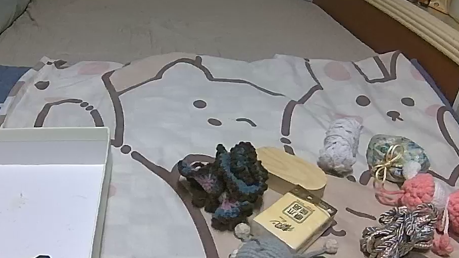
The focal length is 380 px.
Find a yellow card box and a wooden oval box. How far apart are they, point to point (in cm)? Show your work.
Yellow card box: at (293, 222), depth ≈ 33.5 cm
Wooden oval box: at (293, 177), depth ≈ 39.0 cm
Difference in the image plane ≈ 4.4 cm
Depth difference = 39.0 − 33.5 = 5.5 cm
Distance = √(difference in the image plane² + depth difference²) = √(4.4² + 5.5²) = 7.0 cm
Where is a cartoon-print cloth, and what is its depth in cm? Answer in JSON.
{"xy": [233, 96], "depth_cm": 54.4}
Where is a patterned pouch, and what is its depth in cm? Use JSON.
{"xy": [397, 154], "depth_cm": 40.8}
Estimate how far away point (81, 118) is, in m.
0.493
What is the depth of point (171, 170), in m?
0.419
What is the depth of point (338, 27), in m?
0.849
